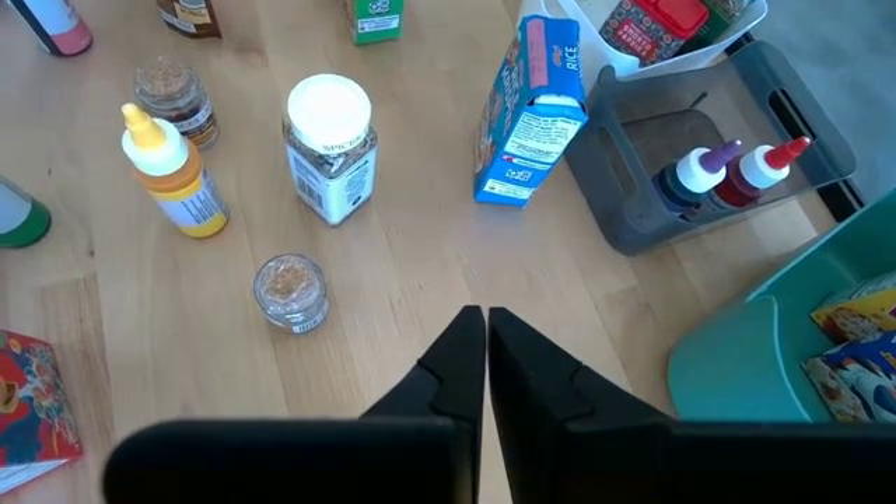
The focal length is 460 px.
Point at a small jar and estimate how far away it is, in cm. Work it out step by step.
Pixel: (291, 291)
Edges: (259, 304), (325, 282)
Apparent span = sqrt((325 - 259)^2 + (304 - 282)^2) = 70 px
True span: about 3.8 cm
Depth = focal length * true span / apparent span = 460 * 3.8 / 70 = 25.0 cm
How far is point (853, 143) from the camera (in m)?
1.778
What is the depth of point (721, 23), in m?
0.399
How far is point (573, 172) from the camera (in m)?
0.395
